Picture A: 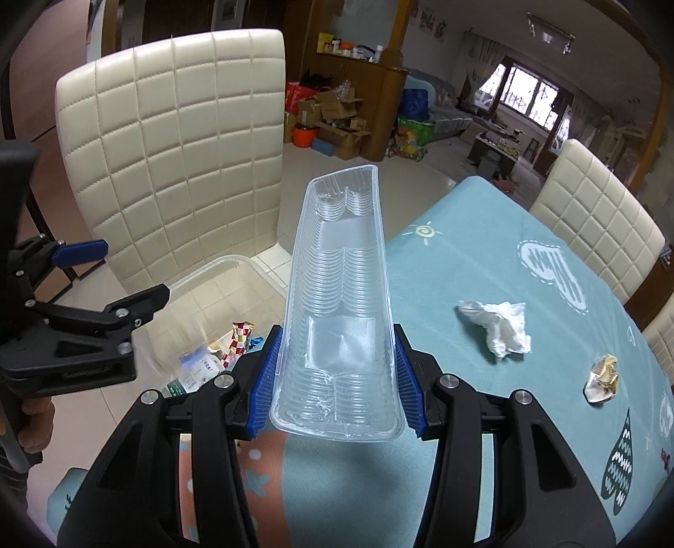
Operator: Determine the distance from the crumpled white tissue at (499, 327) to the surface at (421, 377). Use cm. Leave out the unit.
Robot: 14.0
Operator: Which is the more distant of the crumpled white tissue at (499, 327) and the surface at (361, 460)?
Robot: crumpled white tissue at (499, 327)
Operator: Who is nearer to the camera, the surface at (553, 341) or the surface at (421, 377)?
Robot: surface at (421, 377)
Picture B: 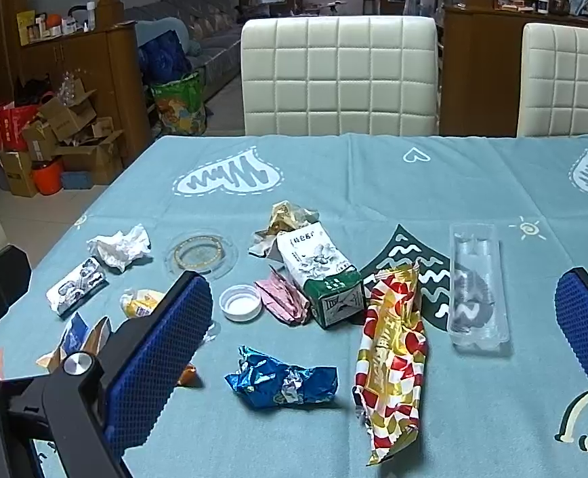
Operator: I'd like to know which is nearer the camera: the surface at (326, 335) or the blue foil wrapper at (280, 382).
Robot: blue foil wrapper at (280, 382)
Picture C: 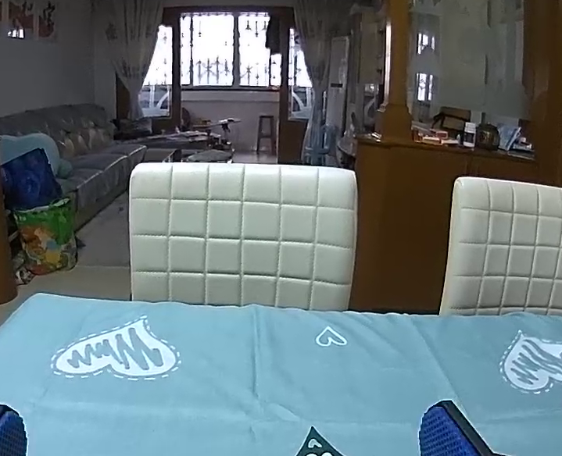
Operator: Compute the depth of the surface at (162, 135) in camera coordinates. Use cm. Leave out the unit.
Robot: 497.1
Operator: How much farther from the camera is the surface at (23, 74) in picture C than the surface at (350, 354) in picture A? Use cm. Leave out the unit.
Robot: 381.1
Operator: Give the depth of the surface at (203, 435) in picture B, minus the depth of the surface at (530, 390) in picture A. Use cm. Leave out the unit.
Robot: 12.8
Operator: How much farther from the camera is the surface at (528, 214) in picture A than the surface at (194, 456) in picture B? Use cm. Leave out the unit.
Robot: 12.3
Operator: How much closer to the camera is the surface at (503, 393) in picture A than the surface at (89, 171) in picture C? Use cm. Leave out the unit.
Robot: 349.2
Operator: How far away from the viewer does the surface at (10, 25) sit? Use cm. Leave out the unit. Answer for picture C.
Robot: 359.5
